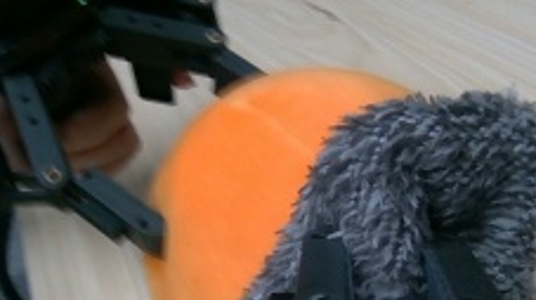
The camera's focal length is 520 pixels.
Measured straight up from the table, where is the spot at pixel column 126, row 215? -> Its height is 8.0 cm.
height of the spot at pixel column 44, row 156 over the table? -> It's 9.8 cm up.
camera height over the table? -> The camera is at 18.3 cm.
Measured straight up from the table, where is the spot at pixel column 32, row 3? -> It's 12.6 cm up.
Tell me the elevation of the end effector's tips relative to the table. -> I'd estimate 9.5 cm.
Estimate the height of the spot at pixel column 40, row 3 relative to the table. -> It's 12.5 cm up.
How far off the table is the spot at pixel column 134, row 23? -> Its height is 10.8 cm.
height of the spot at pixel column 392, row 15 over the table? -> Its height is 0.0 cm.
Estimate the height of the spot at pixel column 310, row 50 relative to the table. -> It's 0.0 cm up.
